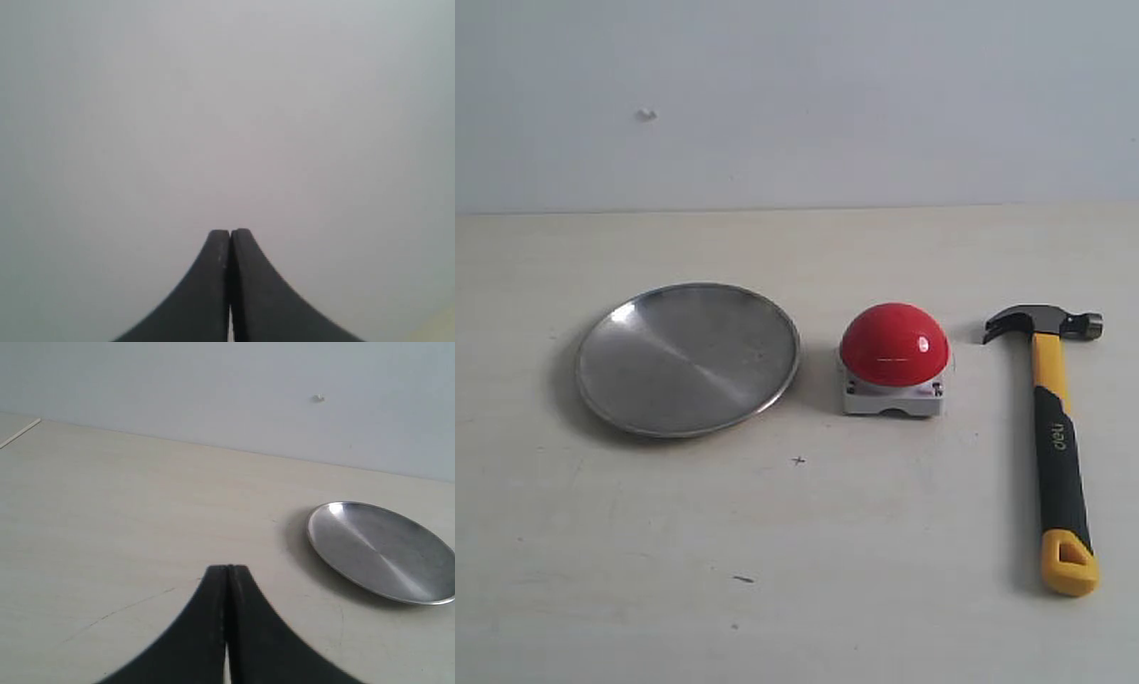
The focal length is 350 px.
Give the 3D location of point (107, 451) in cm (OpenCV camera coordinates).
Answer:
(-20.8, -8.0, 61.8)

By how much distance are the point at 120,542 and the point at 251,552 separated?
160mm

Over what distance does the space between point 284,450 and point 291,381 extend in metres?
0.14

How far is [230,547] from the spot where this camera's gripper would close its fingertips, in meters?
0.33

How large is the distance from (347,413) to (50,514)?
520 millimetres

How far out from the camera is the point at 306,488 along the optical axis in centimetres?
60.7

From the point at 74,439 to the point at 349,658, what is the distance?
1.837 feet

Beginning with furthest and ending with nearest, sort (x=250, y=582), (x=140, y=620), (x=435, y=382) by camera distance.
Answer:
(x=435, y=382)
(x=140, y=620)
(x=250, y=582)

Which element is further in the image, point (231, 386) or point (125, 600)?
point (231, 386)

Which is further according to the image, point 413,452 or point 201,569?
point 413,452

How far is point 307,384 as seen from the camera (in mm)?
622

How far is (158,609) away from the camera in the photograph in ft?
1.14

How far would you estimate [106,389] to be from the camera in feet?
2.12

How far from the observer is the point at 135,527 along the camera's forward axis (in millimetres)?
449

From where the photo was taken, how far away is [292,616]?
1.193ft

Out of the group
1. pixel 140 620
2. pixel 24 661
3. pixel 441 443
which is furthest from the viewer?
pixel 441 443

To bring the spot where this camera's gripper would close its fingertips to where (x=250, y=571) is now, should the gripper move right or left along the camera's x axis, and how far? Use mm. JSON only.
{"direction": "right", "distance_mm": 27}

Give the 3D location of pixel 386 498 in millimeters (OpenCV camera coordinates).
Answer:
(280, 3, 616)

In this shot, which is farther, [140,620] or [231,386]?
[231,386]

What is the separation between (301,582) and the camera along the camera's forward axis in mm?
409

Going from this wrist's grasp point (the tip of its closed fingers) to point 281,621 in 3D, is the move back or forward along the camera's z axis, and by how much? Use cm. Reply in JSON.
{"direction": "back", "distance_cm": 3.7}

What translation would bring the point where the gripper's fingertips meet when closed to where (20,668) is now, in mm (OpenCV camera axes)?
(-166, 104, 161)

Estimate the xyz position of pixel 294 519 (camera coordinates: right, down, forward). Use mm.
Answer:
(102, 33, 520)

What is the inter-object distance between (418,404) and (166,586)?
54.9 centimetres

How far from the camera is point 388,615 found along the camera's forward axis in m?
0.39

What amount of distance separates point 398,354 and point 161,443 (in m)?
0.44

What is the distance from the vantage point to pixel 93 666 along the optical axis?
29.1 centimetres
